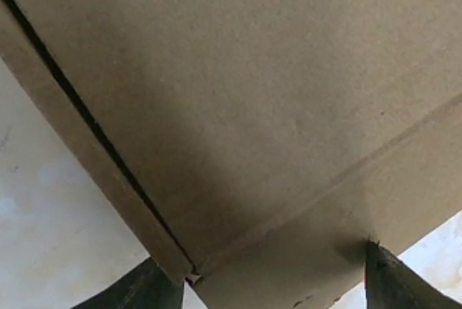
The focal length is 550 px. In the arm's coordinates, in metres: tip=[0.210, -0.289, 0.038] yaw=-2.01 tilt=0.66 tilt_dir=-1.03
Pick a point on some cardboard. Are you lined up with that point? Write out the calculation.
Cardboard: pixel (293, 56)
Where the gripper would land, going straight down: (271, 261)
Offset right in the picture ≈ -0.007 m, after correcting for the viewing angle (in raw pixels, the point is right of the landing spot)
Offset up in the picture ≈ 0.057 m
Picture right, in the arm's axes = (cos(yaw), sin(yaw)) = (cos(-2.01), sin(-2.01)) = (-0.425, -0.905)
Picture up, in the arm's axes = (-sin(yaw), cos(yaw)) = (0.905, -0.425)
Move = offset right × picture right + offset up × picture up = -0.007 × (-0.425, -0.905) + 0.057 × (0.905, -0.425) = (0.055, -0.018) m
Target = tip + move = (0.210, -0.289) + (0.055, -0.018) = (0.265, -0.307) m
Length of the move = √(0.055² + (-0.018)²) = 0.058 m
Lined up (within 0.02 m)? 0.058 ≥ 0.02, so no
